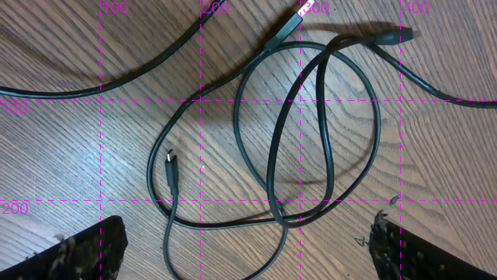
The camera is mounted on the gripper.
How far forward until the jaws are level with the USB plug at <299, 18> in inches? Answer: 4.2 inches
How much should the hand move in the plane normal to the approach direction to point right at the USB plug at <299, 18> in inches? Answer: right 1.3 inches, up 2.8 inches
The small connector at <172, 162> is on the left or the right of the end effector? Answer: left
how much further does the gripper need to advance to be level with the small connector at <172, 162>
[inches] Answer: 4.0 inches
